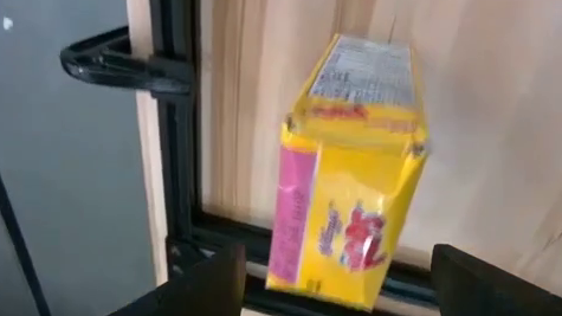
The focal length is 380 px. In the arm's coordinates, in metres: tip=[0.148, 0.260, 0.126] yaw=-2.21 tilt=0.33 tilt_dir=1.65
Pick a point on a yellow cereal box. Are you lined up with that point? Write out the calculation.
Yellow cereal box: pixel (349, 168)
Going straight down, the gripper lands at: (351, 238)
Offset right in the image ≈ -0.001 m
Offset up in the image ≈ 0.024 m
Image right, in the arm's axes = (cos(yaw), sin(yaw)) = (cos(-2.21), sin(-2.21)) = (-0.597, -0.803)
Image up, in the arm's axes = (-sin(yaw), cos(yaw)) = (0.803, -0.597)
Move = offset right × image right + offset up × image up = -0.001 × (-0.597, -0.803) + 0.024 × (0.803, -0.597) = (0.020, -0.014) m
Goal = tip + move = (0.148, 0.260) + (0.020, -0.014) = (0.168, 0.246) m
Distance to move = √(0.020² + (-0.014)²) = 0.024 m
Lined up (within 0.02 m)? 0.024 ≥ 0.02, so no
